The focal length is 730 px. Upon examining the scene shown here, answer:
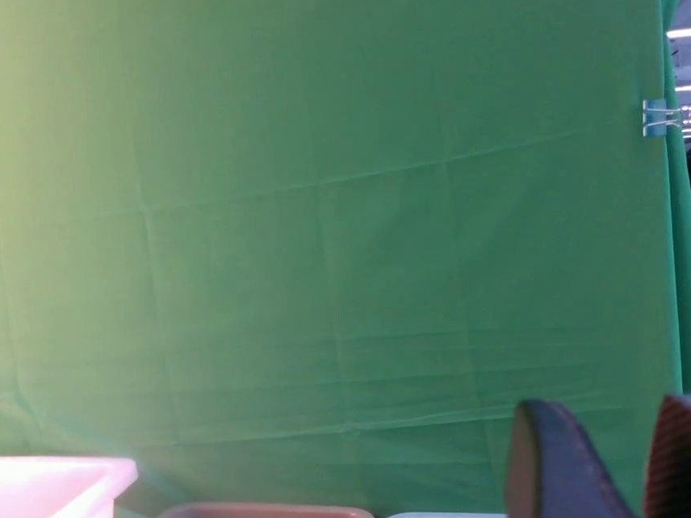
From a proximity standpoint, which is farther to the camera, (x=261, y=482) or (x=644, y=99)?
(x=261, y=482)

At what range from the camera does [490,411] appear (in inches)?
27.81

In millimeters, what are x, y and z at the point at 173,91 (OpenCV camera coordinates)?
(-175, -171, 748)

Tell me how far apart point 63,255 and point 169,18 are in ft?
0.917

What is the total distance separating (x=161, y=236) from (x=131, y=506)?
0.303 meters

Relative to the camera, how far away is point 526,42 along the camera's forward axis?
654 millimetres

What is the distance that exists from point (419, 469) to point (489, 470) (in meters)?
0.069

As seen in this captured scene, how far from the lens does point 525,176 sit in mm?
669

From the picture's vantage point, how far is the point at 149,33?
2.454 feet

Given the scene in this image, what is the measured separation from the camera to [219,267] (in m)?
0.756

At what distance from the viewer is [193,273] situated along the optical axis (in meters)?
0.764

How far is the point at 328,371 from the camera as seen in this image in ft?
2.428

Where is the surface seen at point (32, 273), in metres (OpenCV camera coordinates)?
(-0.347, 0.016, 0.813)

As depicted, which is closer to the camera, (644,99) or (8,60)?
(644,99)

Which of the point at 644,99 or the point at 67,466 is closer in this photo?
the point at 644,99

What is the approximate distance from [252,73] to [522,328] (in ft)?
1.185

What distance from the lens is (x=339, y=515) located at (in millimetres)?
740

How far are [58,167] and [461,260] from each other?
1.449 ft

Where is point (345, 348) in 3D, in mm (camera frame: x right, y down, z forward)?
(0, 90, 732)

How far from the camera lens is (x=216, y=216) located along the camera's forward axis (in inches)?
29.57

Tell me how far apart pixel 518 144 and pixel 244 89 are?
0.895ft
